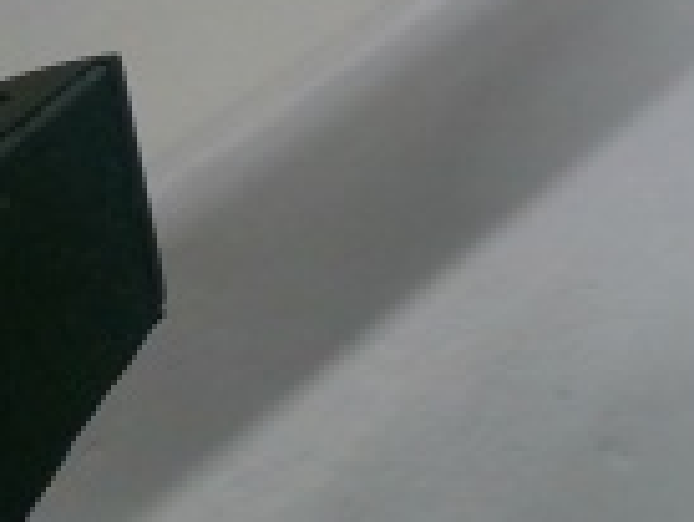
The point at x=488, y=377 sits 5.6 in from the camera.
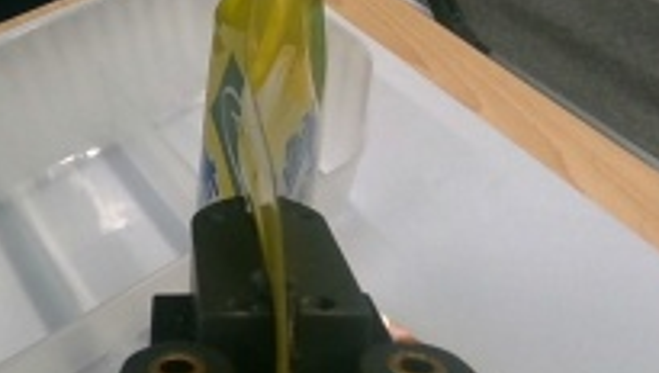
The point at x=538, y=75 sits 57.4 in from the camera.
